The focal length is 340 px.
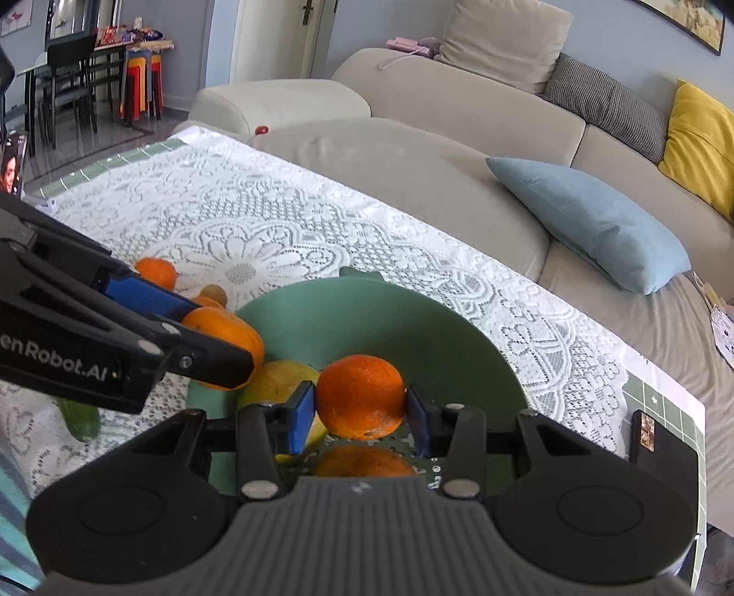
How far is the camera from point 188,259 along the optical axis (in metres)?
0.350

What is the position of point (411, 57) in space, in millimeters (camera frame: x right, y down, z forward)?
(189, -971, 1056)

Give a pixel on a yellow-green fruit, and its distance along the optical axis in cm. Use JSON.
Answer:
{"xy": [280, 381], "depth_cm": 19.3}

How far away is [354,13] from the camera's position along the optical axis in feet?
3.804

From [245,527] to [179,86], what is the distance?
9.490 ft

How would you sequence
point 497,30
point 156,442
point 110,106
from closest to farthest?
point 156,442 → point 497,30 → point 110,106

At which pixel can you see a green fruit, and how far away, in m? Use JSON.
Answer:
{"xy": [80, 420], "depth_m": 0.169}

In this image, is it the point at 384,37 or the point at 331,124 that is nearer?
the point at 331,124

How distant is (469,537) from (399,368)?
9.00 inches

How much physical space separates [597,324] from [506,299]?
0.543 feet

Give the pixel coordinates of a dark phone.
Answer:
(660,447)

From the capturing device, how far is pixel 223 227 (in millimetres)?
408

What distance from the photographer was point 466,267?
0.444 m

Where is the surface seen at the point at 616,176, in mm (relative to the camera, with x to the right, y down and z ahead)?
(828, -431, 831)

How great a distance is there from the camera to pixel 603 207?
0.509 m

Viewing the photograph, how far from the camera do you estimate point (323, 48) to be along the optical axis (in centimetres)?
227.9

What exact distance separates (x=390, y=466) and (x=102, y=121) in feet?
11.799

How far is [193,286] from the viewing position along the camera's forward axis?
0.321 m

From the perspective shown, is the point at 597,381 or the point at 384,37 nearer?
the point at 597,381

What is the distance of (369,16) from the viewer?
44.65 inches
